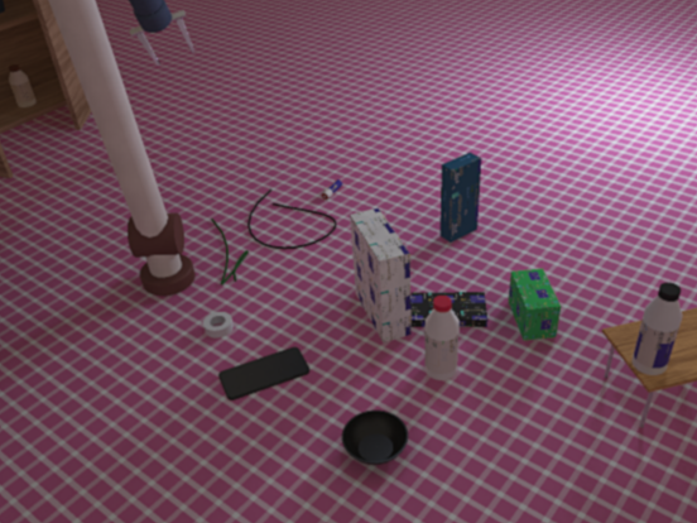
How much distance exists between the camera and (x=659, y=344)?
1073 millimetres

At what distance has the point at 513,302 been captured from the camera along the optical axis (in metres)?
1.395

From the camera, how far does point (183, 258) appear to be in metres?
1.566

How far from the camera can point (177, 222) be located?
1.482 metres

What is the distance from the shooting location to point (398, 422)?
1.172m

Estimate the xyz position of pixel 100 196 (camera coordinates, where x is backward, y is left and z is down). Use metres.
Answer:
(-1.863, 0.631, -0.165)

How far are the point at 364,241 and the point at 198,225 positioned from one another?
1.852 feet

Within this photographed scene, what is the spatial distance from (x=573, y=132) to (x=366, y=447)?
1.207m

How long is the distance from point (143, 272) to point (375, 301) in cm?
52.2

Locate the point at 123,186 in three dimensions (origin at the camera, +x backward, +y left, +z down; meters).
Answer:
(-1.361, 0.419, -0.139)

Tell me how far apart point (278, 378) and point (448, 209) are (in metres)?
0.541

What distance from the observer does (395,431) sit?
1175 mm

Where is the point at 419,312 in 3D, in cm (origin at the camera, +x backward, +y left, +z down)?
(-139.8, -13.9, 10.0)

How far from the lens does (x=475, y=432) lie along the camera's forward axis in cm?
118.1

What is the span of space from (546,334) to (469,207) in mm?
370

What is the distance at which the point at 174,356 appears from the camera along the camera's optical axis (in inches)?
54.04

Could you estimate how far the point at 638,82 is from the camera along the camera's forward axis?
221.1cm

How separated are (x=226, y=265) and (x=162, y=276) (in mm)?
142
